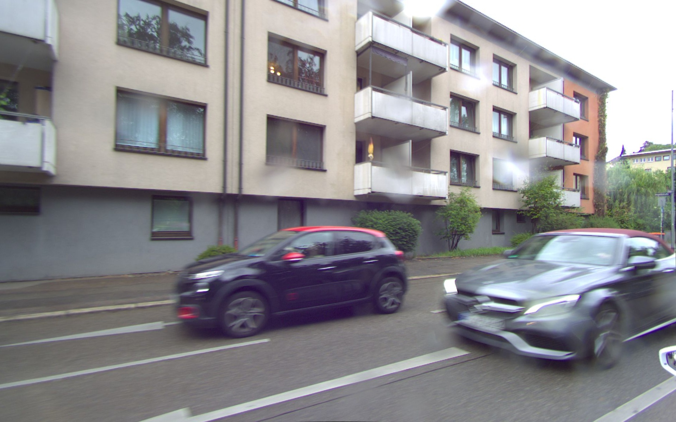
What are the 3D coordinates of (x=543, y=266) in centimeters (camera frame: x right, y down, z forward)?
(265, 67, 452)

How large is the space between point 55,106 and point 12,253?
363 centimetres

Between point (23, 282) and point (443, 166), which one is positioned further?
point (443, 166)

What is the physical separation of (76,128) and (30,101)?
1643 millimetres

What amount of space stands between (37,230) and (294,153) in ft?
24.7

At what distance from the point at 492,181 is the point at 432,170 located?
5068mm

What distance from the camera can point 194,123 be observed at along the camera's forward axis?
35.6ft

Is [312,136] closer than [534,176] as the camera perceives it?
Yes

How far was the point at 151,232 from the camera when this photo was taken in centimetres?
1039

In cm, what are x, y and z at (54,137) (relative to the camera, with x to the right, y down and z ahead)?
(-712, -182, 863)

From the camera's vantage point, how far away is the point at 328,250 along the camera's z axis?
19.9 ft

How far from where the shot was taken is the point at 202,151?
1077cm

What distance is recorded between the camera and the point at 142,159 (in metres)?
9.66

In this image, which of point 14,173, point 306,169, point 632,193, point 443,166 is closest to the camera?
point 14,173

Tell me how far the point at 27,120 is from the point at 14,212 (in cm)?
225

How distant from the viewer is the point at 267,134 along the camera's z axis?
1221 cm

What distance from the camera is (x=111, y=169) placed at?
9.27 metres

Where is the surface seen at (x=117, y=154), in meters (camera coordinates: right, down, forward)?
(-5.99, -1.53, 9.32)

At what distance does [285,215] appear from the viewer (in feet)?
42.9

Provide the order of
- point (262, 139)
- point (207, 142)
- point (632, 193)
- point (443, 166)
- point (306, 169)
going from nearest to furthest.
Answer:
1. point (207, 142)
2. point (262, 139)
3. point (306, 169)
4. point (443, 166)
5. point (632, 193)

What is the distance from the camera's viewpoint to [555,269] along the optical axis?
4359mm

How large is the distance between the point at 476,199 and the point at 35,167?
57.2 feet

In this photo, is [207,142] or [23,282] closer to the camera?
[23,282]
